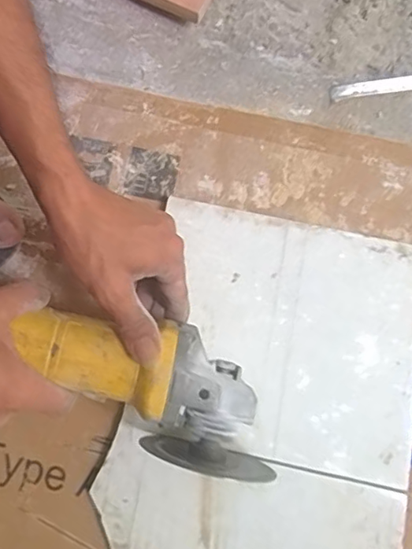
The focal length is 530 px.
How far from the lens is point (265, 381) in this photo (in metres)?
0.47

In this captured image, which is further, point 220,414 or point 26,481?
point 26,481

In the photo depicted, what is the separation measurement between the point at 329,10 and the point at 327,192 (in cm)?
20.5

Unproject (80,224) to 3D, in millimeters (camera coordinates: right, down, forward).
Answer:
(-86, -35, 356)

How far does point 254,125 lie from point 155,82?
0.370 ft

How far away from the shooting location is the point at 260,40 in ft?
1.73

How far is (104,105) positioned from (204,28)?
5.49 inches

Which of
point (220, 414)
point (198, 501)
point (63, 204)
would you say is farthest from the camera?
point (198, 501)

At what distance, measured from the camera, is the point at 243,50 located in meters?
0.53

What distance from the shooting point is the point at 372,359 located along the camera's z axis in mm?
481

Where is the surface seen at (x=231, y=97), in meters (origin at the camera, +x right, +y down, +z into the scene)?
(0.026, -0.179, 0.518)

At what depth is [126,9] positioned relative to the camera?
0.52 metres

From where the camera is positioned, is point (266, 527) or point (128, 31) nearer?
point (266, 527)

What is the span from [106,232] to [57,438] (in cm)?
20.5

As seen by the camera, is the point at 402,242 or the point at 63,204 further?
the point at 402,242

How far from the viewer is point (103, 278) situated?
1.200ft

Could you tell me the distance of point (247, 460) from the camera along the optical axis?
465 mm

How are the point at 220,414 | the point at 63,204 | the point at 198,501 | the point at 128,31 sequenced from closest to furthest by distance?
the point at 63,204 → the point at 220,414 → the point at 198,501 → the point at 128,31

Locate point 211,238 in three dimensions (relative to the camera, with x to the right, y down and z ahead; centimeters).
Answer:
(0.4, -3.4, 48.3)

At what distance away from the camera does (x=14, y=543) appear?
0.46m

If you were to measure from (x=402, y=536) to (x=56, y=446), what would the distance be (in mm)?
286

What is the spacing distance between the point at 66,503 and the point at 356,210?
0.36 m

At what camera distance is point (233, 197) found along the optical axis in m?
0.50
